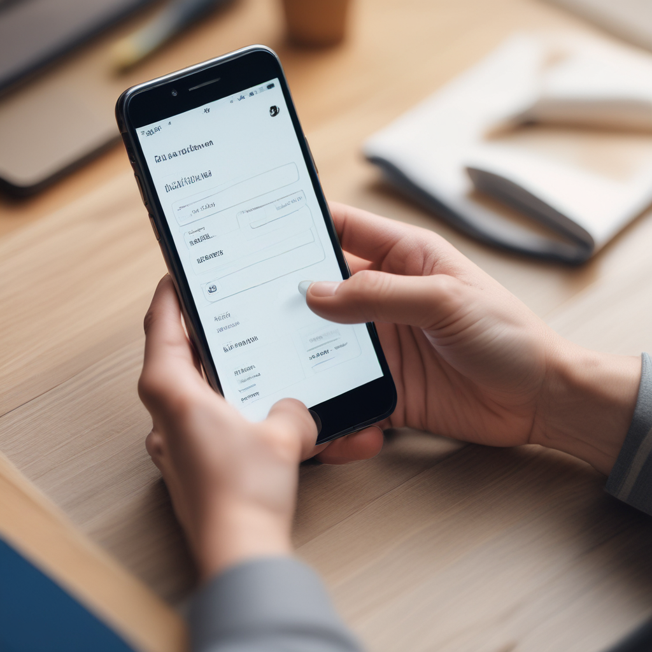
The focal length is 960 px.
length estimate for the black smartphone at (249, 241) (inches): 5.3
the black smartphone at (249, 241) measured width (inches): 2.2
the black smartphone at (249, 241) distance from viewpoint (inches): 12.8
